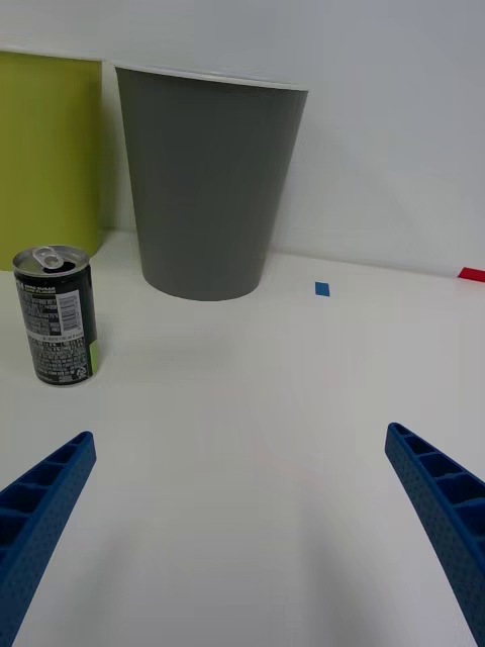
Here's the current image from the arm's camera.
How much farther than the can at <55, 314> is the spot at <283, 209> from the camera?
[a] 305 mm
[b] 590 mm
a
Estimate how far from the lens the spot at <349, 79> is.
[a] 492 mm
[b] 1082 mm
a
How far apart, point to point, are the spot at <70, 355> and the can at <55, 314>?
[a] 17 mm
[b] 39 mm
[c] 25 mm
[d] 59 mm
b
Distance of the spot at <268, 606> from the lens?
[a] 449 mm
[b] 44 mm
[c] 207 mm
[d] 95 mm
c
